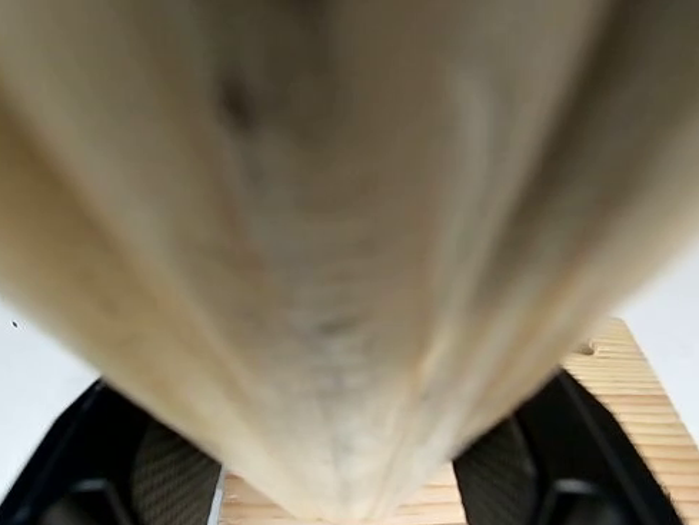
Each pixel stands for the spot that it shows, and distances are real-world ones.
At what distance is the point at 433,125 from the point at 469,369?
0.03m

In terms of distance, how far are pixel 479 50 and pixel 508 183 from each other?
0.01 metres

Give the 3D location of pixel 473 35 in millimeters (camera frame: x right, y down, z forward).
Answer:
(12, -22, 42)

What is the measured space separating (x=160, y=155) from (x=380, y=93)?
0.03 m

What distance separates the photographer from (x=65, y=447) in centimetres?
5.3

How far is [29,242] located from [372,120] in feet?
0.17

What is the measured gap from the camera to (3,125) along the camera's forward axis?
0.178 feet

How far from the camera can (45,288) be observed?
2.44 inches

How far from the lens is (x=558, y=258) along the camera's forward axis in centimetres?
5.5

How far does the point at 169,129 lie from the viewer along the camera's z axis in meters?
0.05

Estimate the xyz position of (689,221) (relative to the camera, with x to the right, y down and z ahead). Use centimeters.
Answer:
(4.9, -0.6, 6.3)

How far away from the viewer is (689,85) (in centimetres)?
4.8

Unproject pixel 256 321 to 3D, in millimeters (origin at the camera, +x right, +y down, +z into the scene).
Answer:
(-12, 7, 54)

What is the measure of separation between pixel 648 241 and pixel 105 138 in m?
0.07

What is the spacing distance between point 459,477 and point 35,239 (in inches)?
2.93

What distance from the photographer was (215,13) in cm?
4.2

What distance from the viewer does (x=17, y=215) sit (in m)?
0.06

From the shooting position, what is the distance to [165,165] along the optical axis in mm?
49
